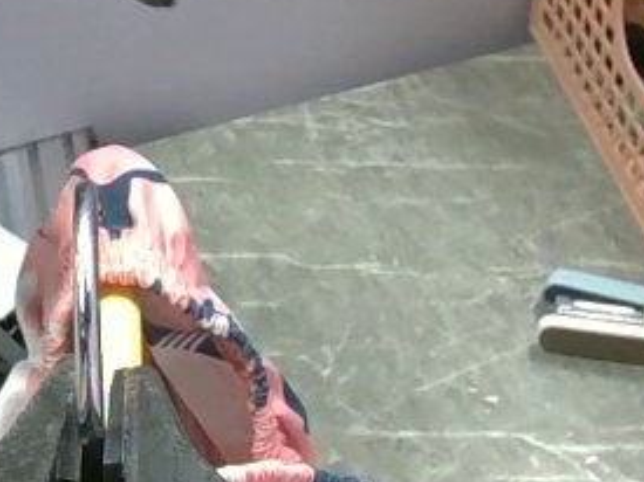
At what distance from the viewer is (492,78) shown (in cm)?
86.1

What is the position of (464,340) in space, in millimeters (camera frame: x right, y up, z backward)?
(90, -66, -693)

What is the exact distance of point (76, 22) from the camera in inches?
29.87

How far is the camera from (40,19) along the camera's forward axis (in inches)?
29.50

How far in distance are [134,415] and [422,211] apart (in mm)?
664

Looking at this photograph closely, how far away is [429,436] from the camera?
64.7 centimetres

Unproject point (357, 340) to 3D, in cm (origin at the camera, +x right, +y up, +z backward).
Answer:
(2.1, -6.7, -69.5)

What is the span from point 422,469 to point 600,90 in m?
0.322

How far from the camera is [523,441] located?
2.112ft

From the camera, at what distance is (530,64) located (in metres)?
0.869

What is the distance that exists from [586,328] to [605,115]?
0.193 metres

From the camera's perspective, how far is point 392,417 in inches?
25.83

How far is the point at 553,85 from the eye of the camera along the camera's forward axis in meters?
0.851

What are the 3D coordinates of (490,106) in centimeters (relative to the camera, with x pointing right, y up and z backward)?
(12.9, 10.6, -84.1)

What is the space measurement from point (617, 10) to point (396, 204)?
0.650 ft

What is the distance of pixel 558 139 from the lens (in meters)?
0.813

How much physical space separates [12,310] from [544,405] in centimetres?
33.4
